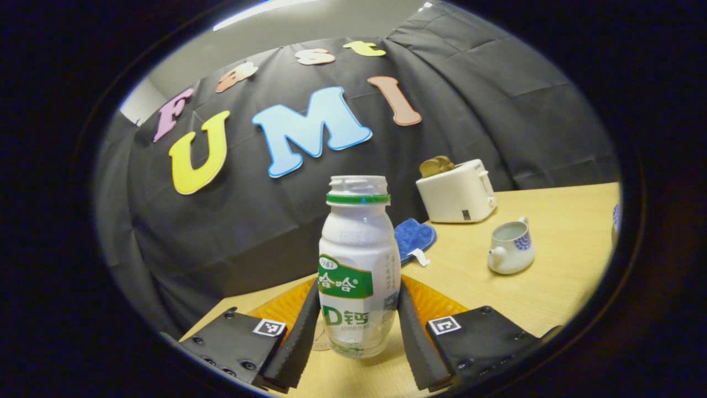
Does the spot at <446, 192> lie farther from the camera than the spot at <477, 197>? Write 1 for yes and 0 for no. 1
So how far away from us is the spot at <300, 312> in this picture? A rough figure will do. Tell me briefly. Depth: 0.08 m.
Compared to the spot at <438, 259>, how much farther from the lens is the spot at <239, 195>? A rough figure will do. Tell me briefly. The spot at <239, 195> is farther by 0.18 m.
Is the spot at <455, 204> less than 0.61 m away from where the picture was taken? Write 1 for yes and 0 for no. 1
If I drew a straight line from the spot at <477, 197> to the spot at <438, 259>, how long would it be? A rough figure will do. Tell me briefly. About 0.21 m apart.
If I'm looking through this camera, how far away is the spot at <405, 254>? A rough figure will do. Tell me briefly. The camera is 0.37 m from the spot at <405, 254>.
